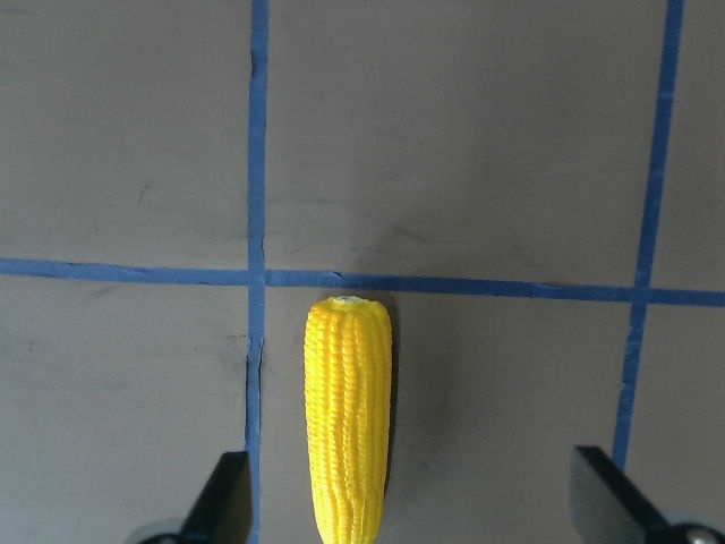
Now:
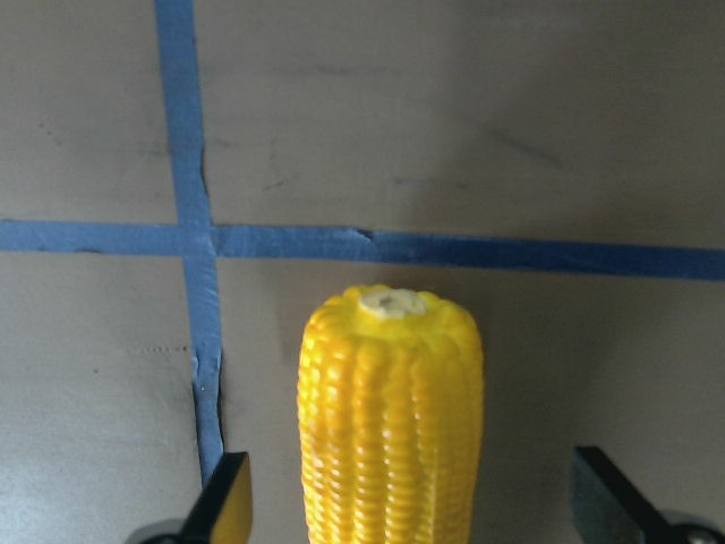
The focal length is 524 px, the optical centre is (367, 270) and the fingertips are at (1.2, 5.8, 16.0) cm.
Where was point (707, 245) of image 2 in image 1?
[498, 278]
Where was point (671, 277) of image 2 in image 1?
[484, 294]
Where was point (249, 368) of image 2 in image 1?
[277, 347]
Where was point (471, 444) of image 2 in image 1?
[385, 365]
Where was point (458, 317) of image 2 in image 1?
[377, 306]
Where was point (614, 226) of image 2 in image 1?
[454, 269]
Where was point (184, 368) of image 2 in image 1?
[243, 347]
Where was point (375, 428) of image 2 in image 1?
[338, 347]
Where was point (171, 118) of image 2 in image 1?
[250, 221]
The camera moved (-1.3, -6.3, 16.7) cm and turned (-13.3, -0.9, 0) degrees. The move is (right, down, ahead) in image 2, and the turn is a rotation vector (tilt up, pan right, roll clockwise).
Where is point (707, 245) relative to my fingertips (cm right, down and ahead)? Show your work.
Same point in image 1: (498, 278)
Lens distortion: small
Corrected for the turn = (498, 278) rotated by (13.3, 0.9, 0) degrees = (510, 154)
Shift in x = 510 - 707 = -197 px
Pixels from centre = 510 - 367 = 143 px
Depth = (focal length × move right - pixels from centre × move ahead) / shift = (524 × (-1.3) - 143 × 16.7) / (-197) = (-681.2 - 2388.1) / (-197) = -3069.3 / (-197) = 15.6 cm
Right of the camera = (x - centre x) × depth / focal length = (707 - 367) × 15.6 / 524 = 10.1 cm
Down from the camera = (y - centre y) × depth / focal length = (245 - 270) × 15.6 / 524 = -0.7 cm
From the fingertips = (right, down, depth) - fingertips = (10.1, -0.7, 15.6) - (1.2, 5.8, 16.0) = (8.9, -6.5, -0.4) cm
Would the fingertips close on that exact spot? no
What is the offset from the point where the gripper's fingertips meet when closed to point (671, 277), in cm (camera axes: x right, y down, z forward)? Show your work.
Same point in image 1: (484, 294)
Lens distortion: small
Corrected for the turn = (484, 294) rotated by (13.3, 0.9, 0) degrees = (495, 171)
Shift in x = 495 - 671 = -176 px
Pixels from centre = 495 - 367 = 128 px
Depth = (focal length × move right - pixels from centre × move ahead) / shift = (524 × (-1.3) - 128 × 16.7) / (-176) = (-681.2 - 2137.6) / (-176) = -2818.8 / (-176) = 16.0 cm
Right of the camera = (x - centre x) × depth / focal length = (671 - 367) × 16.0 / 524 = 9.3 cm
Down from the camera = (y - centre y) × depth / focal length = (277 - 270) × 16.0 / 524 = 0.2 cm
From the fingertips = (right, down, depth) - fingertips = (9.3, 0.2, 16.0) - (1.2, 5.8, 16.0) = (8.1, -5.6, 0.0) cm
Would the fingertips close on that exact spot? no
